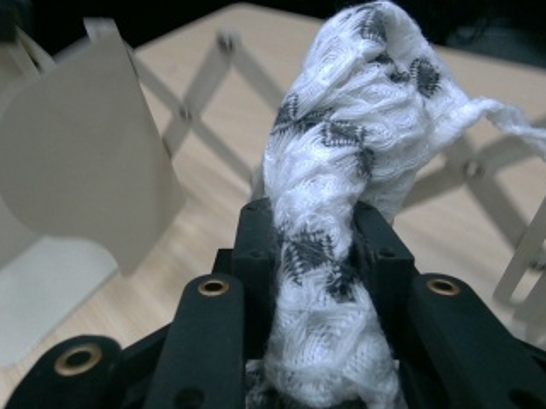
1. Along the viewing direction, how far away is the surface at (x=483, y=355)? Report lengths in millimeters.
The estimated depth of the surface at (x=483, y=355) from the camera is 54 millimeters.
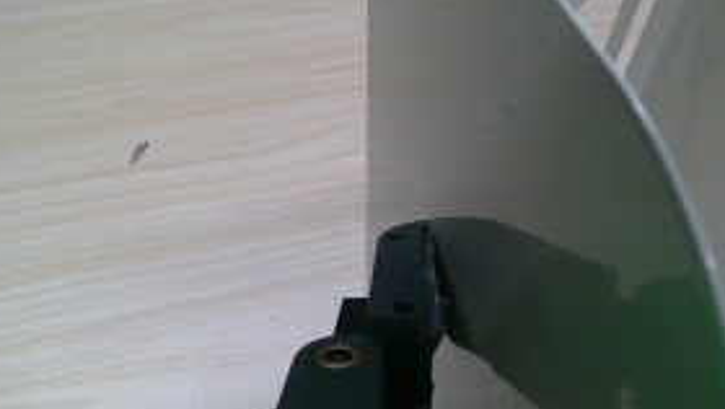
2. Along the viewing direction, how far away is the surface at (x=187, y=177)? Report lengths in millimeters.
The estimated depth of the surface at (x=187, y=177) from the camera is 274 millimeters.
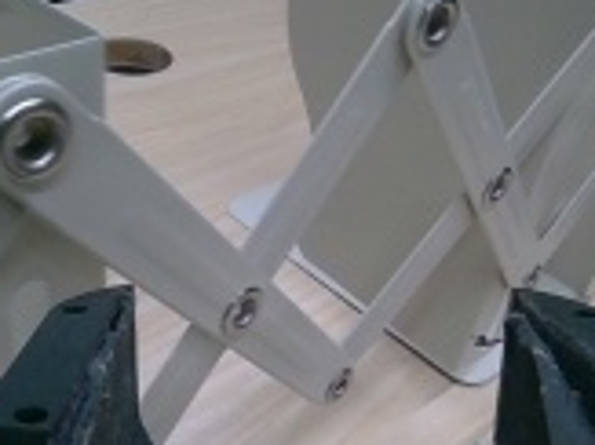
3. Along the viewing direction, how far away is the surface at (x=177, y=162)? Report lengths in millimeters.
The estimated depth of the surface at (x=177, y=162) from the camera is 375 millimeters.
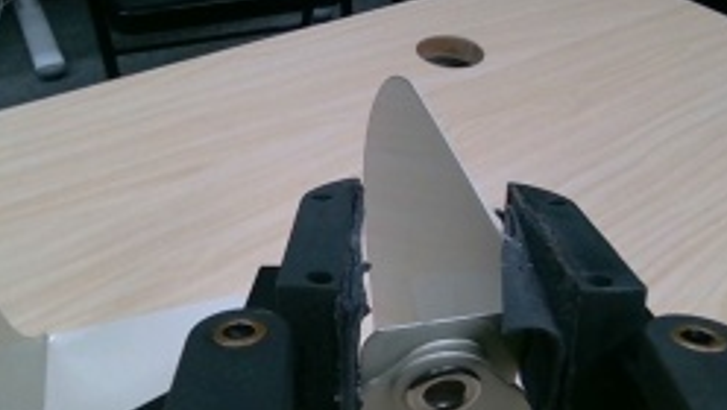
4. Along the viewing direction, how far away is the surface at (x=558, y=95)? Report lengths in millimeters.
The estimated depth of the surface at (x=558, y=95) from the camera is 423 millimeters.
